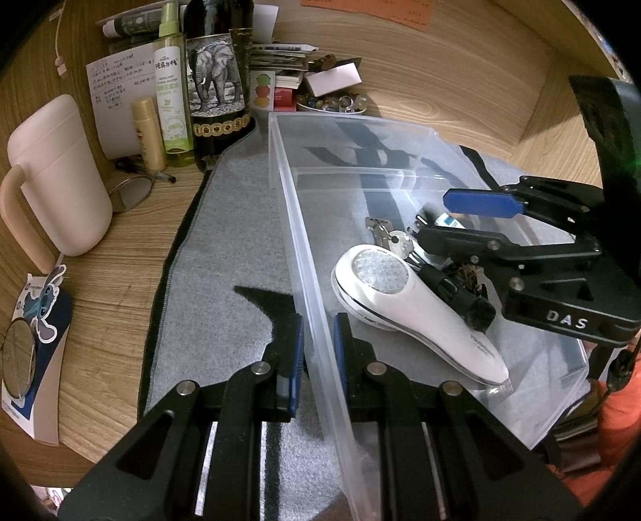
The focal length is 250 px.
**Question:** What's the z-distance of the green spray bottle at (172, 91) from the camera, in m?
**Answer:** 0.185 m

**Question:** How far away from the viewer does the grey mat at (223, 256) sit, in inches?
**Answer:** 6.9 in

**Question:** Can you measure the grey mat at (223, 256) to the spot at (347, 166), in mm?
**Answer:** 145 mm

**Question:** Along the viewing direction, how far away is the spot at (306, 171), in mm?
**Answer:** 222 mm

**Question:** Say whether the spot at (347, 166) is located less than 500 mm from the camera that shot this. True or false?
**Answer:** True

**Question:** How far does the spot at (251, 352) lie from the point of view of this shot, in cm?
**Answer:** 13.7 cm

